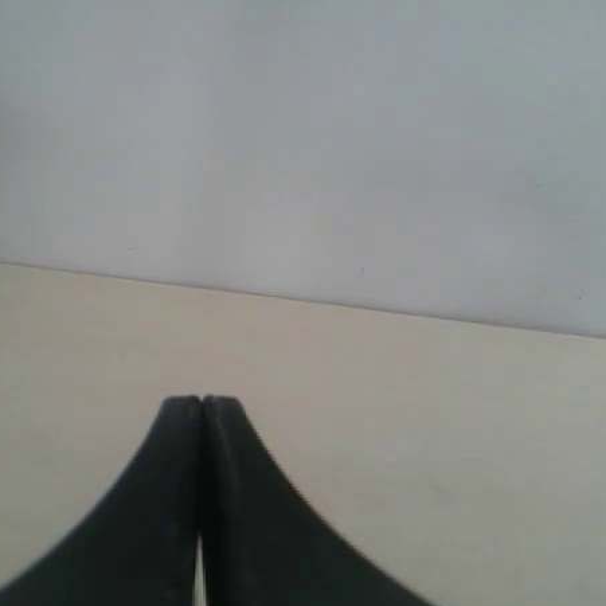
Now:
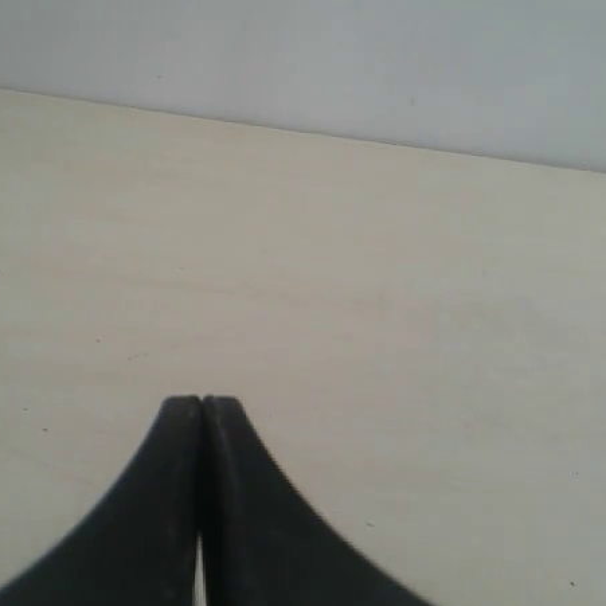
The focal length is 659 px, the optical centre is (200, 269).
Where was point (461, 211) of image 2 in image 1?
[409, 378]
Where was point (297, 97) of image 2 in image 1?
[256, 268]
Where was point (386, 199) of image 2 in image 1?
[339, 367]
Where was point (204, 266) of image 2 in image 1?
hidden
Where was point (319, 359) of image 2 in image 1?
hidden
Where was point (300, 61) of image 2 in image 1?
[256, 238]
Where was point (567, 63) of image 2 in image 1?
[494, 240]
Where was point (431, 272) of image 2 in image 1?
[382, 444]
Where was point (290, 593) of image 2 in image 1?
on the gripper
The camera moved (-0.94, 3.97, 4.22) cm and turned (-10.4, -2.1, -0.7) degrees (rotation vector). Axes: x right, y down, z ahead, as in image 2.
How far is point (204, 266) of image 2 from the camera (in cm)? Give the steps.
Match in image 1: hidden, so can't triangulate
Depth ≈ 44.4 cm
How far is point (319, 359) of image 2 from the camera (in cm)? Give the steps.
Match in image 1: hidden, so can't triangulate
Depth ≈ 38.6 cm
